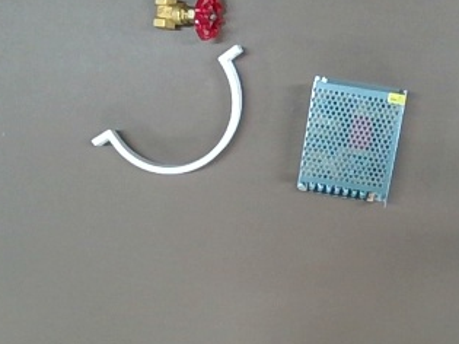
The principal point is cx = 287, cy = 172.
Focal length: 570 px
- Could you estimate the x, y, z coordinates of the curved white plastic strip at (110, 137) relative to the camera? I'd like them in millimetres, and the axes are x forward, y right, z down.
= (634, -199, -39)
